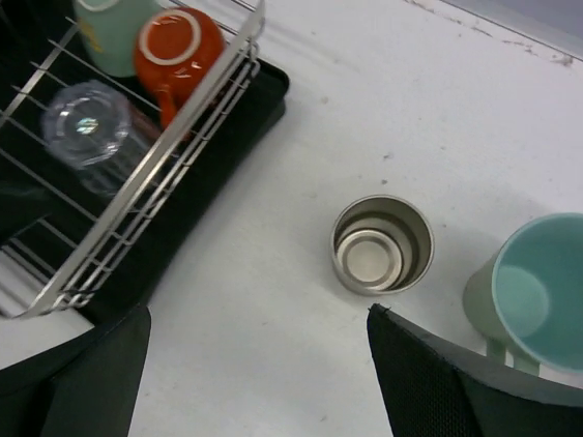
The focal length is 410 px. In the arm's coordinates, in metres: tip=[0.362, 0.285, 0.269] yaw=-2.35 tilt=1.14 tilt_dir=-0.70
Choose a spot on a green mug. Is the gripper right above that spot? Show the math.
Green mug: at (110, 23)
Spot straight below the gripper: (304, 340)
Error right in the picture ≈ -0.150 m
Error up in the picture ≈ 0.260 m
Picture right, in the arm's axes = (cos(yaw), sin(yaw)) = (cos(-2.35), sin(-2.35)) = (-0.703, -0.711)
Picture up, in the arm's axes = (-sin(yaw), cos(yaw)) = (0.711, -0.703)
Move = error right × picture right + error up × picture up = -0.150 × (-0.703, -0.711) + 0.260 × (0.711, -0.703) = (0.290, -0.076) m
New position = tip + move = (0.362, 0.285) + (0.290, -0.076) = (0.652, 0.209) m
Length of the move = √(0.290² + (-0.076)²) = 0.300 m
Lined up (within 0.02 m)? 0.300 ≥ 0.02, so no
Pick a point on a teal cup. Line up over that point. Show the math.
Teal cup: at (524, 299)
Spot straight below the gripper: (304, 340)
Error right in the picture ≈ 0.198 m
Error up in the picture ≈ 0.035 m
Picture right, in the arm's axes = (cos(yaw), sin(yaw)) = (cos(-2.35), sin(-2.35)) = (-0.703, -0.711)
Picture up, in the arm's axes = (-sin(yaw), cos(yaw)) = (0.711, -0.703)
Move = error right × picture right + error up × picture up = 0.198 × (-0.703, -0.711) + 0.035 × (0.711, -0.703) = (-0.114, -0.165) m
New position = tip + move = (0.362, 0.285) + (-0.114, -0.165) = (0.248, 0.120) m
Length of the move = √((-0.114)² + (-0.165)²) = 0.201 m
Lined up before the move (within 0.02 m)? 0.201 ≥ 0.02, so no
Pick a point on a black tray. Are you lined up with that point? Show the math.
Black tray: at (1, 67)
Spot straight below the gripper: (304, 340)
Error right in the picture ≈ -0.294 m
Error up in the picture ≈ 0.268 m
Picture right, in the arm's axes = (cos(yaw), sin(yaw)) = (cos(-2.35), sin(-2.35)) = (-0.703, -0.711)
Picture up, in the arm's axes = (-sin(yaw), cos(yaw)) = (0.711, -0.703)
Move = error right × picture right + error up × picture up = -0.294 × (-0.703, -0.711) + 0.268 × (0.711, -0.703) = (0.397, 0.021) m
New position = tip + move = (0.362, 0.285) + (0.397, 0.021) = (0.759, 0.306) m
Length of the move = √(0.397² + 0.021²) = 0.398 m
Lined up (within 0.02 m)? 0.398 ≥ 0.02, so no
